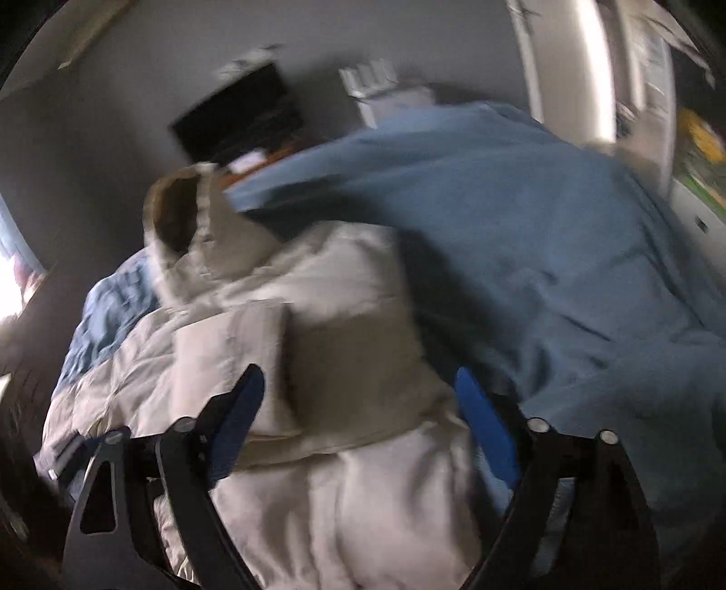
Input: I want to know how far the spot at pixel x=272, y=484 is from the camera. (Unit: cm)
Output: 18.4 cm
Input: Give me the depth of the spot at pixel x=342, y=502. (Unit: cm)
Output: 15.3 cm
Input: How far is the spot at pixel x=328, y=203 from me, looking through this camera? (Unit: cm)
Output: 40.2 cm
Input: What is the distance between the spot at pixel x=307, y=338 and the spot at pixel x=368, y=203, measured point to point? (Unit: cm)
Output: 21.6 cm
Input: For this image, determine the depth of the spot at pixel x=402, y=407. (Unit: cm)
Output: 19.5 cm
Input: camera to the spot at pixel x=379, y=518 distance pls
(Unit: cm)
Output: 12.8 cm
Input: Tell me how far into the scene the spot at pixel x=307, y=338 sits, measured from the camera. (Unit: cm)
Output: 24.6 cm
